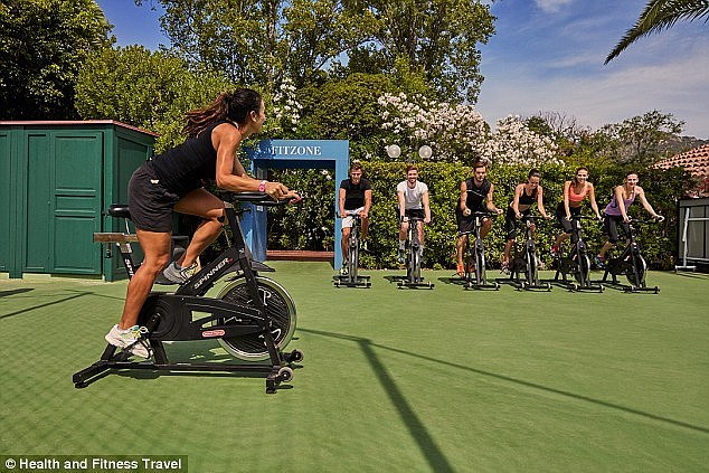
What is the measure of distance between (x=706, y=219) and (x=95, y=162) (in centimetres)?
1120

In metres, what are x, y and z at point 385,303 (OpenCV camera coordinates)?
(0.36, 0.79, 7.34)

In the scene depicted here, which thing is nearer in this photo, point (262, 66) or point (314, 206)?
point (314, 206)

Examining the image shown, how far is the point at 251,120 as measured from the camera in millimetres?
3885

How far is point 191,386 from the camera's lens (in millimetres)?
3676

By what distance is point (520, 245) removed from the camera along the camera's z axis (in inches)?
492

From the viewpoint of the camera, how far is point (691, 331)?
5816 millimetres

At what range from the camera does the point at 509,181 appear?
485 inches

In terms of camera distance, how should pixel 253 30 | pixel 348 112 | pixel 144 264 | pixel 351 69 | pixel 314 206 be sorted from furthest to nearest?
1. pixel 351 69
2. pixel 253 30
3. pixel 348 112
4. pixel 314 206
5. pixel 144 264

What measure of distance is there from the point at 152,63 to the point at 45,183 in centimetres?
570

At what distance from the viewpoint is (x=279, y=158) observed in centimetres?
1212

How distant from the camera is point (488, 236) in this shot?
40.1ft

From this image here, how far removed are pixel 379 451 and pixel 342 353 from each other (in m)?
1.92

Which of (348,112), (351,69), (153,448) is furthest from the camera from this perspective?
(351,69)

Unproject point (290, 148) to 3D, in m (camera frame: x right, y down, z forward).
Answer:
(-1.25, -1.72, 12.18)

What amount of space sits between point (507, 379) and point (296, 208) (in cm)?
1360

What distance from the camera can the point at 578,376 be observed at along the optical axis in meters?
4.02

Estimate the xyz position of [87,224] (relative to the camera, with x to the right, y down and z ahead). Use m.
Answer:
(-4.01, -0.19, 9.42)

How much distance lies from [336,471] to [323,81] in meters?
27.0

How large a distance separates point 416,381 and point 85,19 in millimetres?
19108

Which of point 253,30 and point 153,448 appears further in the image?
point 253,30

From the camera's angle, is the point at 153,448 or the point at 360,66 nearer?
the point at 153,448

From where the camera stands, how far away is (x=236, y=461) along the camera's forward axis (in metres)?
2.54
